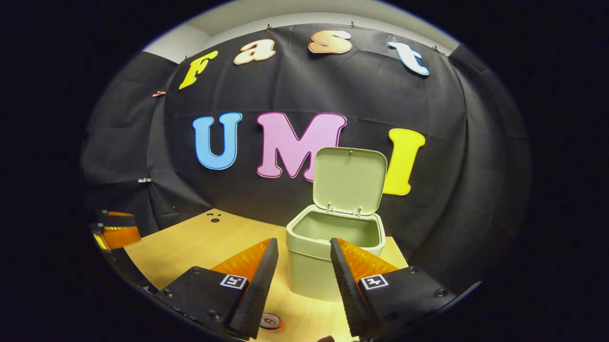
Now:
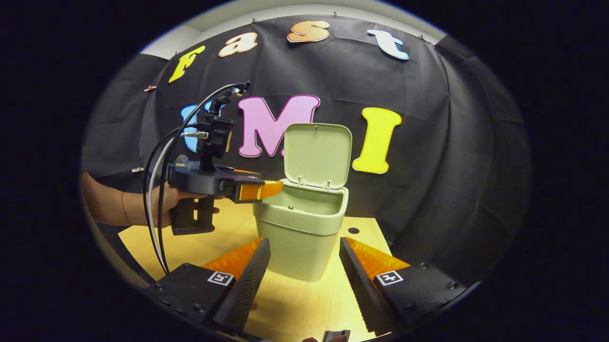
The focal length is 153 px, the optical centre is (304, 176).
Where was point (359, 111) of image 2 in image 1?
[386, 133]
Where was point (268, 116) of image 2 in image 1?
[290, 135]
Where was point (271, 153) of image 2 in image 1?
[293, 174]
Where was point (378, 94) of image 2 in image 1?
[403, 114]
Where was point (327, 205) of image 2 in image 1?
[356, 231]
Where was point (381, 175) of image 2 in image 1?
[403, 196]
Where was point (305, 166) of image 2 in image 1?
[335, 193]
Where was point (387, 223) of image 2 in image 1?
[404, 241]
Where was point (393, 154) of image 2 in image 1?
[416, 175]
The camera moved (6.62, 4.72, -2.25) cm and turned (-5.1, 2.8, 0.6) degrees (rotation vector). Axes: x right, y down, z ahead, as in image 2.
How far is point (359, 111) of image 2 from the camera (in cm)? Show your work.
Match in image 1: (386, 133)
Lens distortion: too large to triangulate
Depth ≈ 50.5 cm
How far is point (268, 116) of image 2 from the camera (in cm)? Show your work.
Match in image 1: (290, 135)
Lens distortion: too large to triangulate
Depth ≈ 57.1 cm
